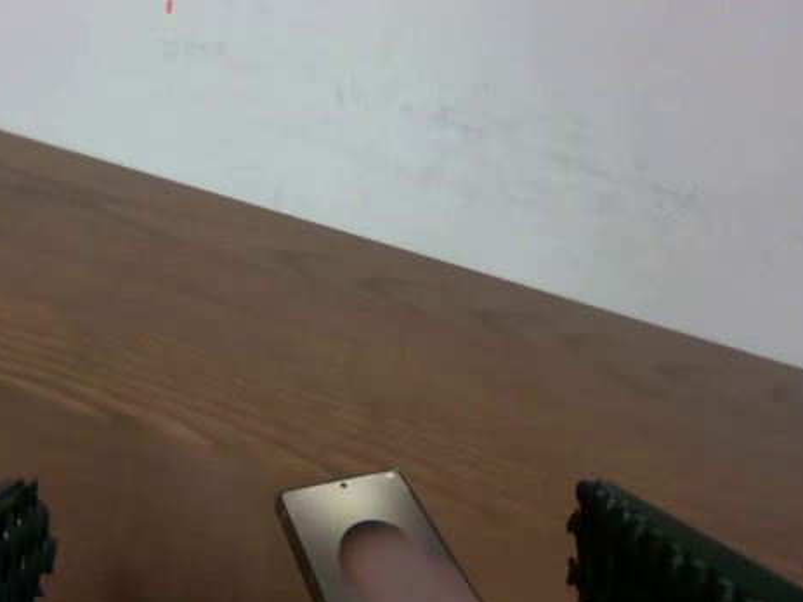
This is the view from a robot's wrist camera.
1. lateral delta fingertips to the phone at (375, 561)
2.7 centimetres right or so.
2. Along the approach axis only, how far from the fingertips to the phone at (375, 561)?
Around 12.0 centimetres forward.
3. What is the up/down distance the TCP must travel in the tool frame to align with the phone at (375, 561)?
The phone at (375, 561) is 15.4 centimetres down.
